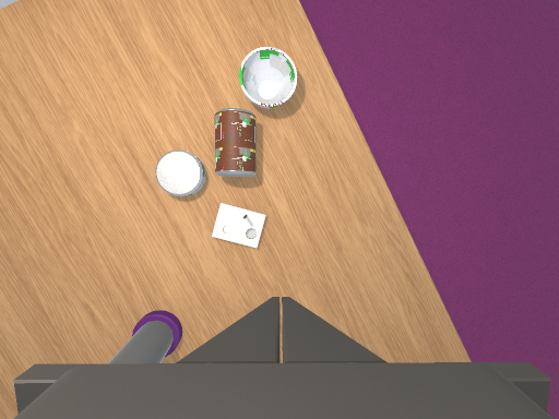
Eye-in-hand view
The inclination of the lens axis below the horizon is 85°.
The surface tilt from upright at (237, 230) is 90°.
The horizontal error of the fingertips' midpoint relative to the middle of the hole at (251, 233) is 3.8 centimetres.
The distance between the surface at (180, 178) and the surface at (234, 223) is 12.8 centimetres.
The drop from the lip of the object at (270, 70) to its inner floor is 5.3 centimetres.
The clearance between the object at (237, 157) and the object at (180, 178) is 2.5 centimetres.
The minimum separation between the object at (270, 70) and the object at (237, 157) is 1.6 centimetres.
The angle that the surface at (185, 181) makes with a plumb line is 90°.
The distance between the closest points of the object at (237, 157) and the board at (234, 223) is 5.2 centimetres.
